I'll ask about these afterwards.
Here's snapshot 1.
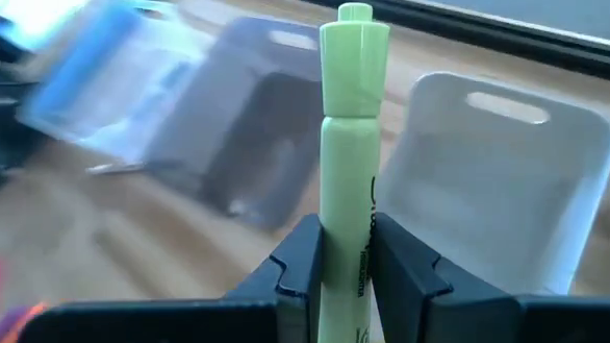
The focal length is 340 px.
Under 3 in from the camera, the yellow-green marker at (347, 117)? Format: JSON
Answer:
{"estimate": false}
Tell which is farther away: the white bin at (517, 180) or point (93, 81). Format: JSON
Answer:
{"estimate": "point (93, 81)"}
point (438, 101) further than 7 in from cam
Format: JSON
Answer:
{"estimate": true}
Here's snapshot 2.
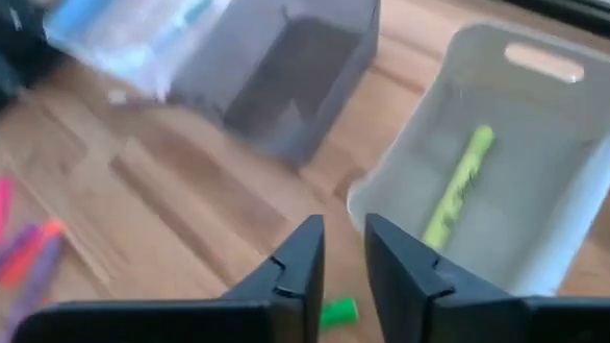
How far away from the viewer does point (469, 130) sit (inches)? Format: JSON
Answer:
{"estimate_in": 12.3}
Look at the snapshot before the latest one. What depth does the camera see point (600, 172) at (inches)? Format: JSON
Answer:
{"estimate_in": 8.1}
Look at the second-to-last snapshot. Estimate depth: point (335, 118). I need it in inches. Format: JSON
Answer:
{"estimate_in": 3.6}
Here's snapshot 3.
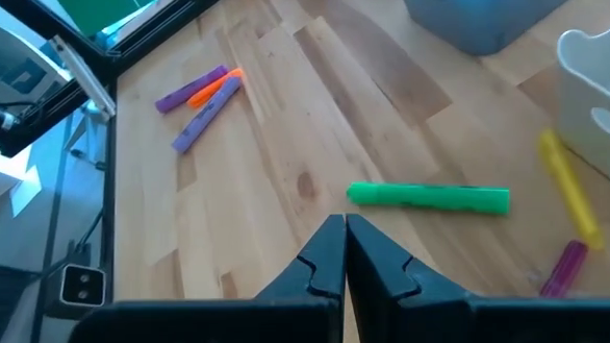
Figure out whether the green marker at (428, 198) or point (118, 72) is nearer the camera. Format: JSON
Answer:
{"estimate": "green marker at (428, 198)"}
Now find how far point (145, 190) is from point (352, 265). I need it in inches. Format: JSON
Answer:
{"estimate_in": 16.2}
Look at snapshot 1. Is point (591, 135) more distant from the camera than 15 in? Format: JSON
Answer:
{"estimate": false}
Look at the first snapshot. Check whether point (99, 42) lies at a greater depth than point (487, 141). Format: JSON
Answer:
{"estimate": true}
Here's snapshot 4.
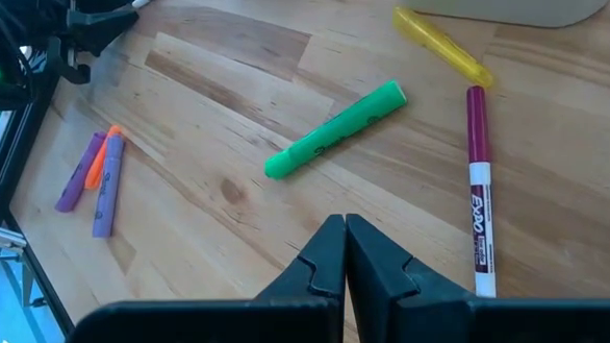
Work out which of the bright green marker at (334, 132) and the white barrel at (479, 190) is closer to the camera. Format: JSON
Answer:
{"estimate": "white barrel"}
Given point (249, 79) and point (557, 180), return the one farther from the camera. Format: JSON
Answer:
{"estimate": "point (249, 79)"}
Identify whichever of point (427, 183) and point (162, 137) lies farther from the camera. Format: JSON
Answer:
{"estimate": "point (162, 137)"}
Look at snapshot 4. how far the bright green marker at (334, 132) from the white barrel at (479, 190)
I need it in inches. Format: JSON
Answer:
{"estimate_in": 4.0}
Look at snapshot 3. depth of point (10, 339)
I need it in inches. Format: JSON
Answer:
{"estimate_in": 71.9}
